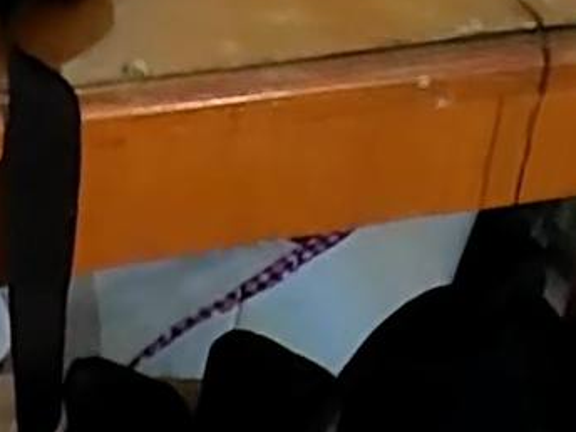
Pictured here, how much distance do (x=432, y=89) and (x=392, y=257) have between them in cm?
51.5

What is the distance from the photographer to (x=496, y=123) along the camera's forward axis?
0.571 m

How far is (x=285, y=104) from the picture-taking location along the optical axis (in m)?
0.518

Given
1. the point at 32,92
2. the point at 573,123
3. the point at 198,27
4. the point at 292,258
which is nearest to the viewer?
the point at 32,92

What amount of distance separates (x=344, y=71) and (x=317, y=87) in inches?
0.63

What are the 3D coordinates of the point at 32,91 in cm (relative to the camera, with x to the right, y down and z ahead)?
(-10.8, -5.3, 48.6)

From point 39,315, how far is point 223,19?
172mm

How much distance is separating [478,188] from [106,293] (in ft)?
2.094

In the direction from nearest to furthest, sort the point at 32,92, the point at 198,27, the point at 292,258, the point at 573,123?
the point at 32,92 → the point at 198,27 → the point at 573,123 → the point at 292,258

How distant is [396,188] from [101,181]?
0.511ft

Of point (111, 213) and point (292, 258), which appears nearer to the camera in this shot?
point (111, 213)

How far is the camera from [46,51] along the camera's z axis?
1.635 feet

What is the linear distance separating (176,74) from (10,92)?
7.3cm

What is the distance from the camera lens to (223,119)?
1.679 feet

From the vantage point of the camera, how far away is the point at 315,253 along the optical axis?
1.094 m

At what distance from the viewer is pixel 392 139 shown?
560 millimetres

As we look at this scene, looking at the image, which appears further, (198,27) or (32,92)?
(198,27)

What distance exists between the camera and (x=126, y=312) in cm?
116.1

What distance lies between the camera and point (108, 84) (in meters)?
0.498

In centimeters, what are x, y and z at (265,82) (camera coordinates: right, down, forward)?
(-1.0, -6.0, 51.5)

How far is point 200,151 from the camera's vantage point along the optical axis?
52.8cm

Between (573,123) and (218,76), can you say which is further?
(573,123)

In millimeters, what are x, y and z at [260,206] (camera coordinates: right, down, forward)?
(-14, -5, 573)
